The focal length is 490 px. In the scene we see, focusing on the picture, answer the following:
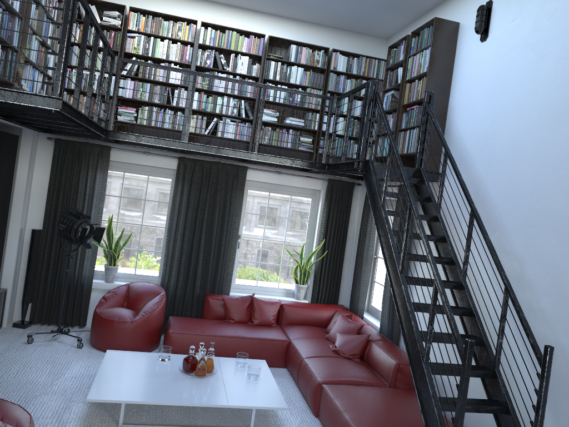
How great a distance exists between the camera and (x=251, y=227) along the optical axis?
23.1 ft

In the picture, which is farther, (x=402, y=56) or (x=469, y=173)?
(x=402, y=56)

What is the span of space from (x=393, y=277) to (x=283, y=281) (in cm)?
324

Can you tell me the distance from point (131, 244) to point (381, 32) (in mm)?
4561

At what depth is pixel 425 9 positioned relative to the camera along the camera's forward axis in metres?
5.98

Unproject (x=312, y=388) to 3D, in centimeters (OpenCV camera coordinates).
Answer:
(27, 191, 481)

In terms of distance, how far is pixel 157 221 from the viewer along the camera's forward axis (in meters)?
6.75

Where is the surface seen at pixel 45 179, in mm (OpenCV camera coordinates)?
(-3056, -178, 6304)

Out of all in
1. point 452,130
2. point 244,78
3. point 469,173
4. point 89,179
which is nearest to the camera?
point 469,173

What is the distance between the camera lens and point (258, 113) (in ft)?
21.5

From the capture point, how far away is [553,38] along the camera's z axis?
12.6 feet

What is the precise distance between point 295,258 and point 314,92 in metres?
2.38

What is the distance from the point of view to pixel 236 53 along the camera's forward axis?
6.57 m

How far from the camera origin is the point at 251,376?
4.78 metres

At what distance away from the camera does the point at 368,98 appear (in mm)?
5012

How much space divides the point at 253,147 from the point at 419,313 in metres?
2.96

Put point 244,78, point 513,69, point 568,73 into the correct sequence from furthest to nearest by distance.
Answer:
point 244,78
point 513,69
point 568,73

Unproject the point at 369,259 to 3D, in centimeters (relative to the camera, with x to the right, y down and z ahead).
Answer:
(113, 89, 659)

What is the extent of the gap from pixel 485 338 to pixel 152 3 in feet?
18.4

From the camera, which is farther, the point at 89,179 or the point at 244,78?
the point at 244,78

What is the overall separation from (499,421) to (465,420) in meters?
0.91

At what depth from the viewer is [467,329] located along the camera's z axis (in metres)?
3.94

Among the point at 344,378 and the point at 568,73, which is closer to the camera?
the point at 568,73
